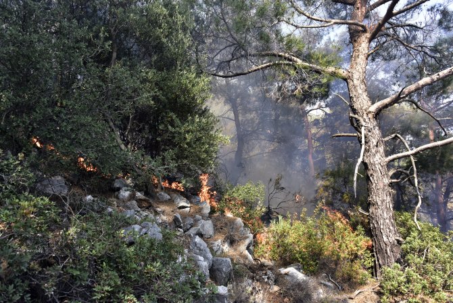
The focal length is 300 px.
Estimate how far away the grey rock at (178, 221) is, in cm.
577.0
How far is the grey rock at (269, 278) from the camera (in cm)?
548.0
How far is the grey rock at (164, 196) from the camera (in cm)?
670.3
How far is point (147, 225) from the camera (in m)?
4.486
